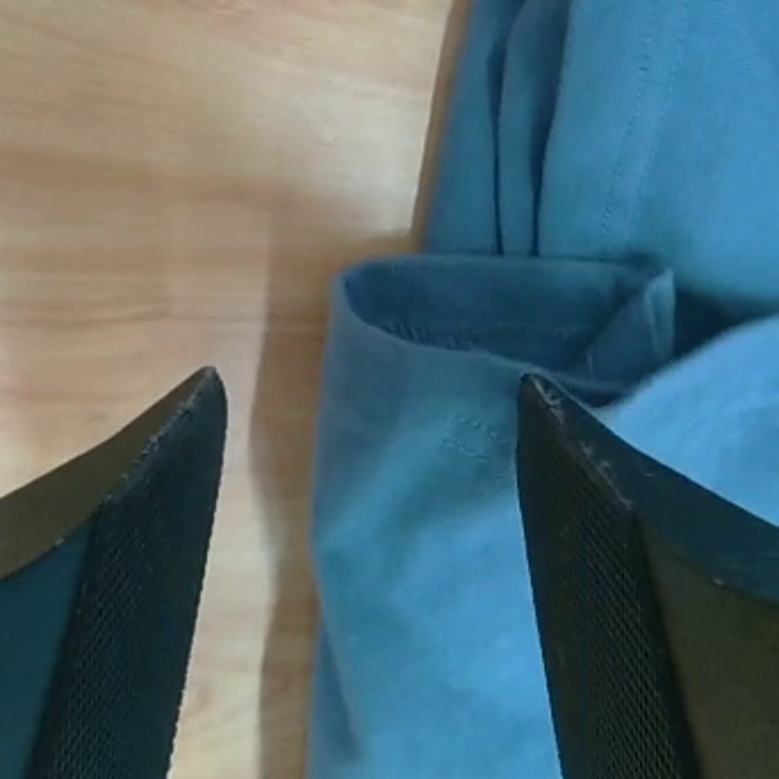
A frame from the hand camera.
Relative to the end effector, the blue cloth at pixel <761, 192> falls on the right.
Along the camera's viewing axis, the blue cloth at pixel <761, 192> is 182 millimetres out.
